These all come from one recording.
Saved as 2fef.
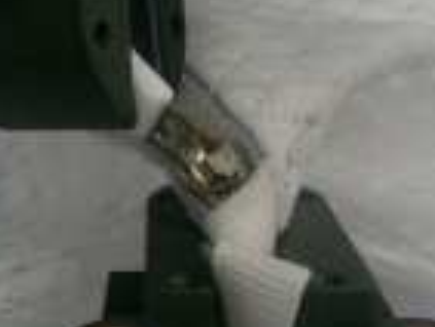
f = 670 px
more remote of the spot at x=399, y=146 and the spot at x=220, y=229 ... the spot at x=399, y=146
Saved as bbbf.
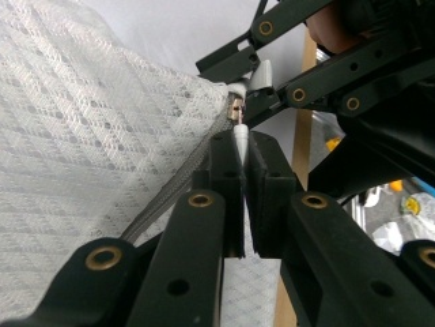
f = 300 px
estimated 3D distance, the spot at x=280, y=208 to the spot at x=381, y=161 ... 27 cm
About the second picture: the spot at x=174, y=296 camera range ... 5 cm
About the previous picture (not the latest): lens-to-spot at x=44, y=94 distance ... 8 cm
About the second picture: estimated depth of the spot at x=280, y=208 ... 8 cm
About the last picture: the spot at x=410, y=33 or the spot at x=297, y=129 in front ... the spot at x=410, y=33
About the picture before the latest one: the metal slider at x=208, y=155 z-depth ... 9 cm
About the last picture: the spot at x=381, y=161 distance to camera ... 31 cm
